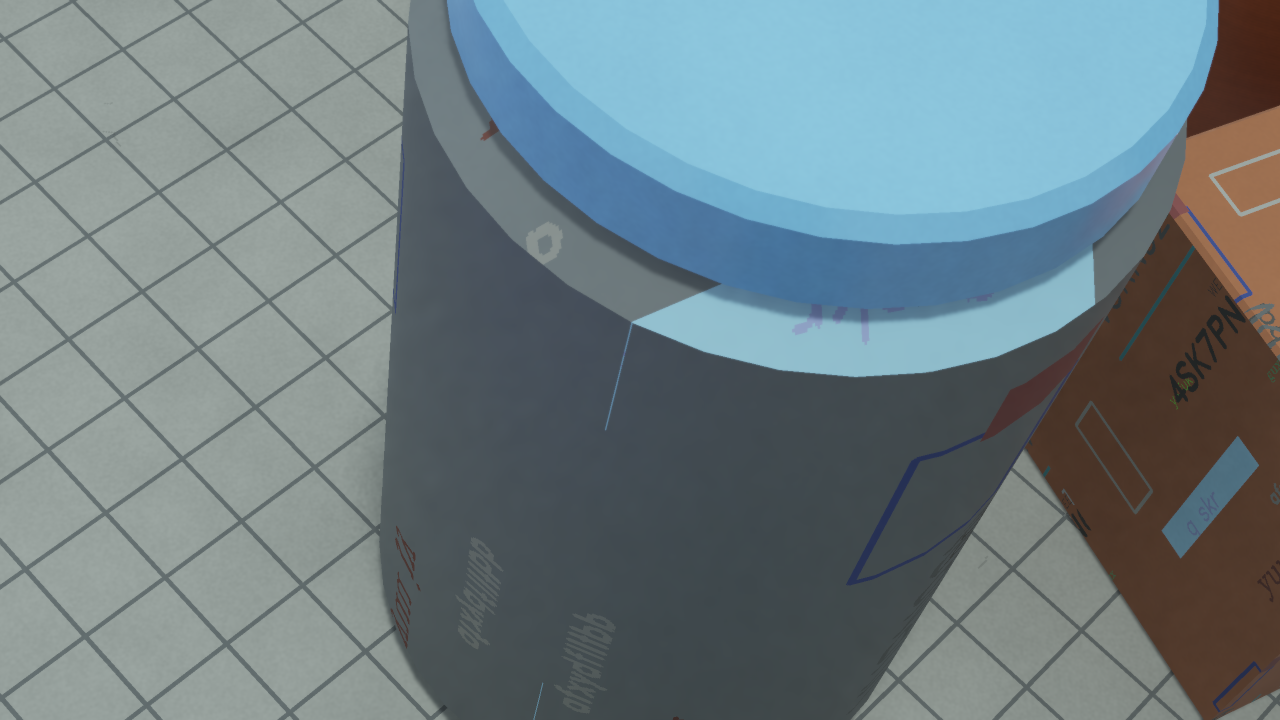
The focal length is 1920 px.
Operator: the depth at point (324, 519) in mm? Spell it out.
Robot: three hundred twenty-three millimetres
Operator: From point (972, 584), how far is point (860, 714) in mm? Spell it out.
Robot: thirty-three millimetres
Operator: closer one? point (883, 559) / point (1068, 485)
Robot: point (883, 559)
